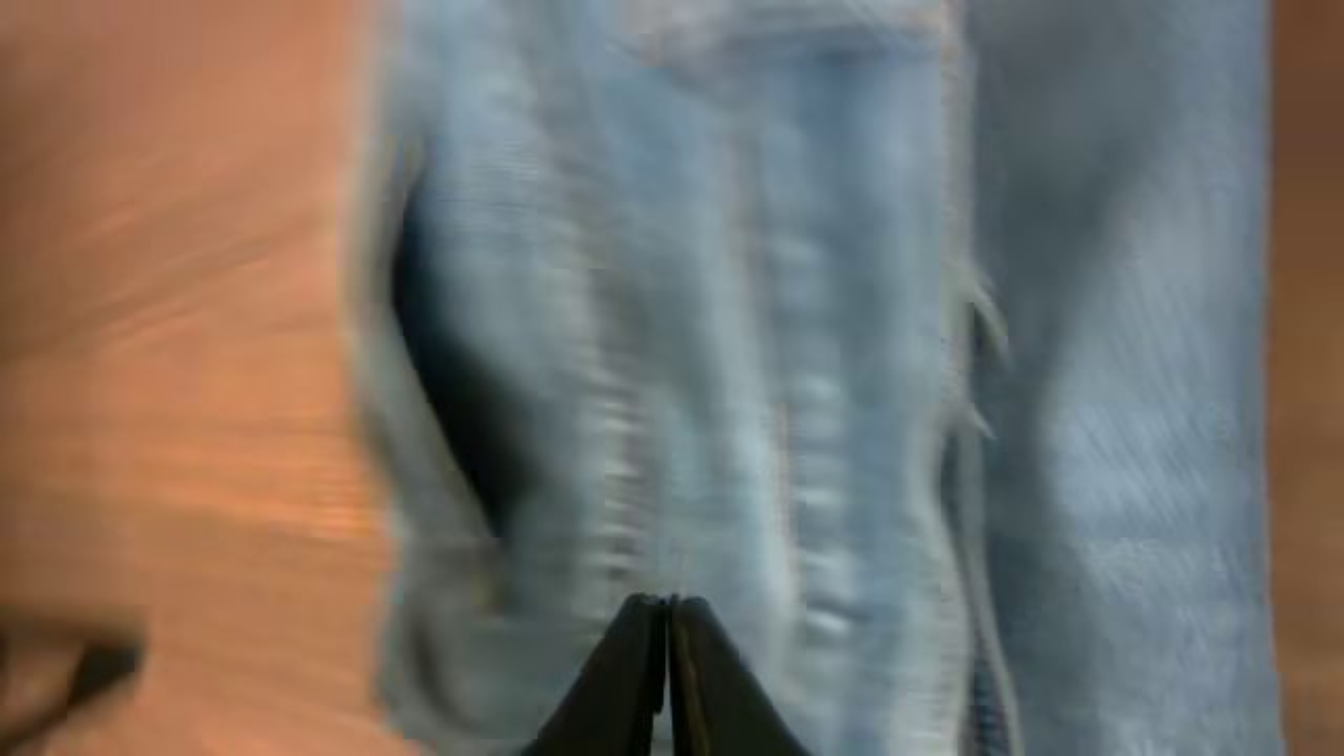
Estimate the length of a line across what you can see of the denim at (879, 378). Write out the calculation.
Physical span ≈ 30.8 cm
Edges: (360, 378), (1263, 378)
Span in the image = 1263 - 360 = 903 px
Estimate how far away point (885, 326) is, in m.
0.18
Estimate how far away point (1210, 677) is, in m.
0.14
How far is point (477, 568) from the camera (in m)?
0.27
